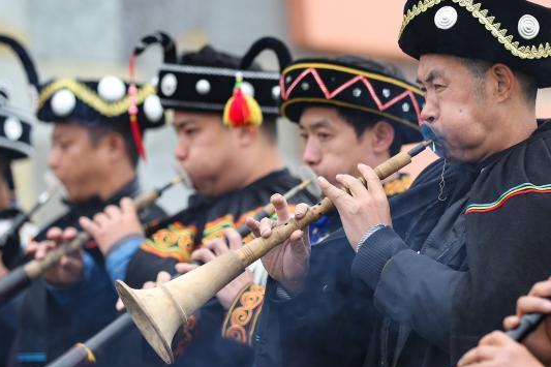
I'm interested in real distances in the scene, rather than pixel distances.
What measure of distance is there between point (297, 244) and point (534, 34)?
1.20 meters

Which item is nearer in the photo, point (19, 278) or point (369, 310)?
point (369, 310)

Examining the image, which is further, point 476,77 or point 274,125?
point 274,125

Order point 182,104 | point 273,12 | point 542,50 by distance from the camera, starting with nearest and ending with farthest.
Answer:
1. point 542,50
2. point 182,104
3. point 273,12

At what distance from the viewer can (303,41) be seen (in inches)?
640

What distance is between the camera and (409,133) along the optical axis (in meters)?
9.05

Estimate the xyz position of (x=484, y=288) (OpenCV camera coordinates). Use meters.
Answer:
(0.52, 0.26, 6.30)

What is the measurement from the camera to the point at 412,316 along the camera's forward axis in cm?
648

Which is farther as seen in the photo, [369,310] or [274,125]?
[274,125]

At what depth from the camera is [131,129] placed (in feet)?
39.2

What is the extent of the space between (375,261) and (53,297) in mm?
4507

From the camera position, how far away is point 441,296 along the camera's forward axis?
252 inches

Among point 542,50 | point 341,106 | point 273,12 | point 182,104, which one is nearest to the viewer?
point 542,50

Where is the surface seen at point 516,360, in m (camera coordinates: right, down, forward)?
(0.53, 0.39, 5.58)

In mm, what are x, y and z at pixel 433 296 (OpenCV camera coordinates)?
(401, 286, 6422)

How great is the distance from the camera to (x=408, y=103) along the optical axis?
355 inches

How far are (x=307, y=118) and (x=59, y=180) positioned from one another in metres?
3.17

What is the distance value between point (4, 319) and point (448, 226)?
519 centimetres

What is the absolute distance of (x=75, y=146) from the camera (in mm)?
11796

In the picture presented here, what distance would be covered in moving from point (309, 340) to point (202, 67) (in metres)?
2.77

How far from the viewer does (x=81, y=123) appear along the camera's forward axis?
38.8ft

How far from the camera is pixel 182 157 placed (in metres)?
10.5

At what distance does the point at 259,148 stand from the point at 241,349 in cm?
146
